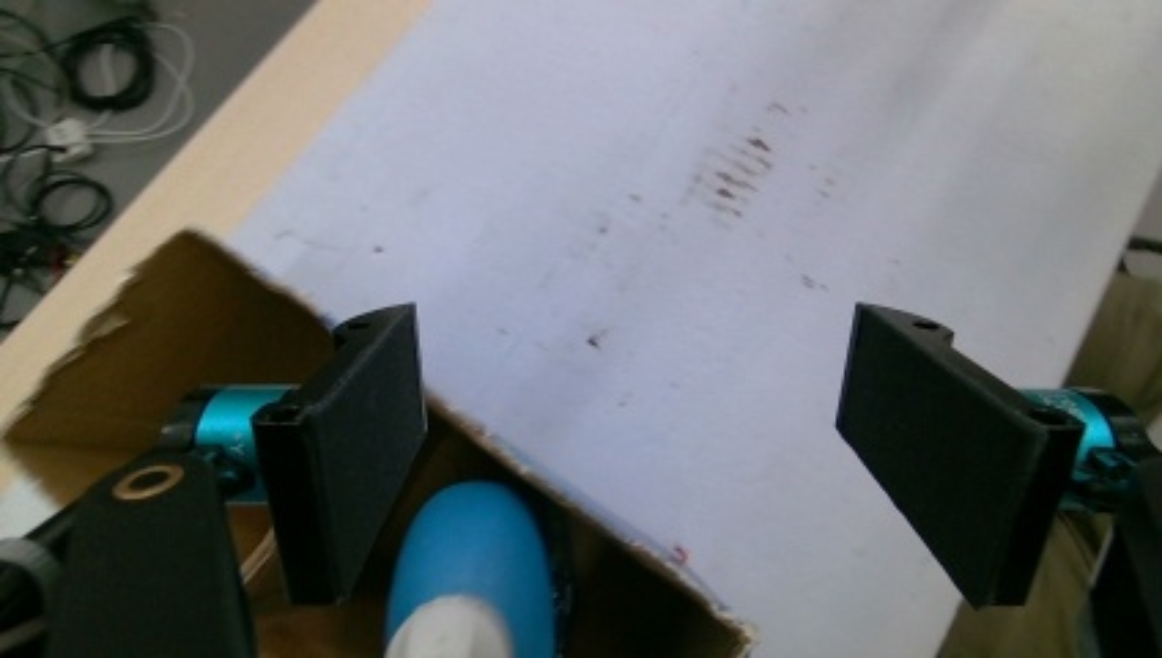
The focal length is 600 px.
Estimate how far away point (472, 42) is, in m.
0.435
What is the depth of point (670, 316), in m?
0.379
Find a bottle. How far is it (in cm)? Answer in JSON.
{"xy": [472, 549], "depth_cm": 17.9}
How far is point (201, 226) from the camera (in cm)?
41.7
